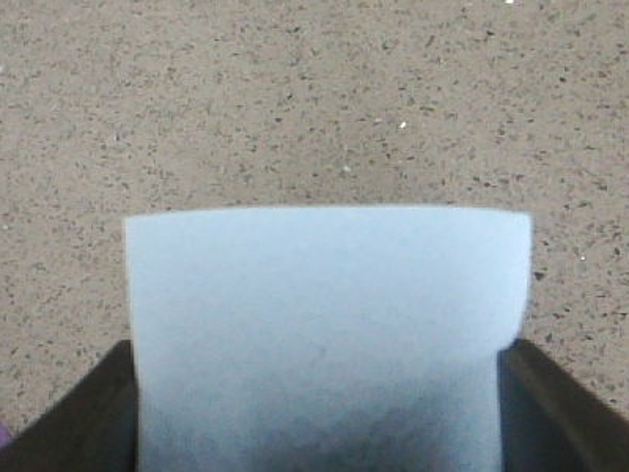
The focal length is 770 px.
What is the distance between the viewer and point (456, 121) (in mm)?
290

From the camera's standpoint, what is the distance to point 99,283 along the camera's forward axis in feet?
1.022

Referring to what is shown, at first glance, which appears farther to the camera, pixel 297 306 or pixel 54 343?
pixel 54 343

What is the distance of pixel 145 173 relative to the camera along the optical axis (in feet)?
1.054

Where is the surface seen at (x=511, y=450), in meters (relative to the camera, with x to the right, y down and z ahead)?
(0.026, 0.028, 0.103)

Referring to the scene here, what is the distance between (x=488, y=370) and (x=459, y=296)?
0.47 inches

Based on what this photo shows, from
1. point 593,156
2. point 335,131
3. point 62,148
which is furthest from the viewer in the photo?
point 62,148

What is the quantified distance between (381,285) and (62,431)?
4.1 centimetres

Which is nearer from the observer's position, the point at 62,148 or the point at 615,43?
the point at 615,43

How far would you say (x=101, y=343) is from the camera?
303 mm

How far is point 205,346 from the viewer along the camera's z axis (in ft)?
0.320

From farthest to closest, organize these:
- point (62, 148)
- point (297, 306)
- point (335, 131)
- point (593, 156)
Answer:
1. point (62, 148)
2. point (335, 131)
3. point (593, 156)
4. point (297, 306)

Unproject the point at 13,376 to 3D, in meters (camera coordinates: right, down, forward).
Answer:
(-0.119, 0.055, 0.309)

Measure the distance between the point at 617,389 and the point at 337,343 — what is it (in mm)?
183

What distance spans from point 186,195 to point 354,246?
0.225m

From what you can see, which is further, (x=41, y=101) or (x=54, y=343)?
(x=41, y=101)

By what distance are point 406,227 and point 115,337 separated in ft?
0.742

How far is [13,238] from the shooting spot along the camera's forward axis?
12.97 inches

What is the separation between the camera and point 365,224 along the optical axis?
9.7cm

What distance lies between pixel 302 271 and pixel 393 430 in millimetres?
23

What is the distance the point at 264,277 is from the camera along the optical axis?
0.314 ft

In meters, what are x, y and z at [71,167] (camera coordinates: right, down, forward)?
(-0.104, -0.029, 0.332)

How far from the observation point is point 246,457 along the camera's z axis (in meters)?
0.096
